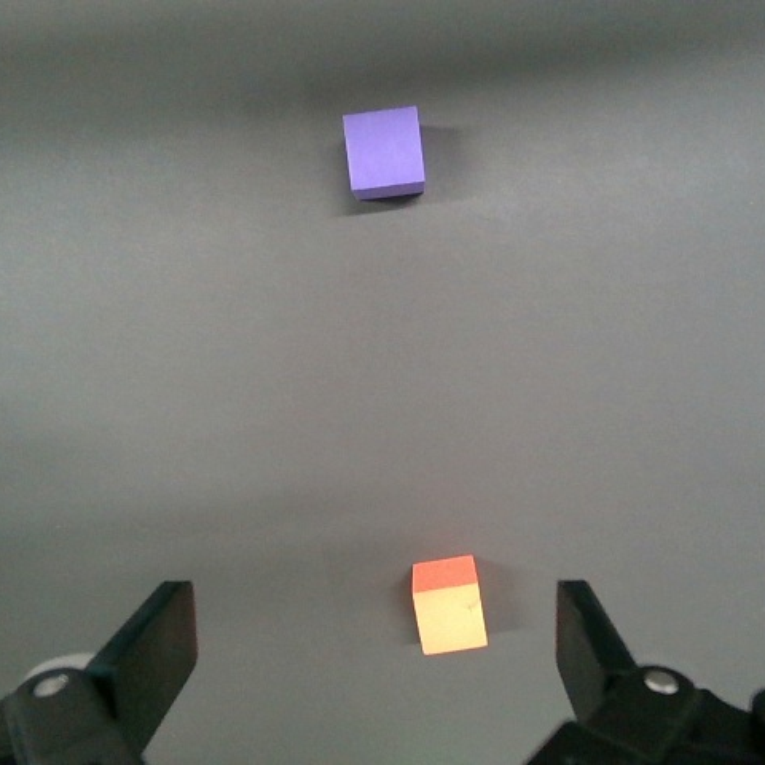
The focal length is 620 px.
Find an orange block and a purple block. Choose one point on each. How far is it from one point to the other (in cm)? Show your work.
Orange block: pixel (450, 606), depth ≈ 57.0 cm
Purple block: pixel (383, 152), depth ≈ 51.2 cm
Offset in the image plane ≈ 40.3 cm
Depth offset = 57.0 - 51.2 = 5.8 cm
Distance = sqrt(offset in the image plane^2 + depth offset^2) = sqrt(40.3^2 + 5.8^2) = 40.7 cm
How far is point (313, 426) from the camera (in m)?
0.602
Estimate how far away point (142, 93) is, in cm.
55.7
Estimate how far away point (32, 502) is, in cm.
62.2
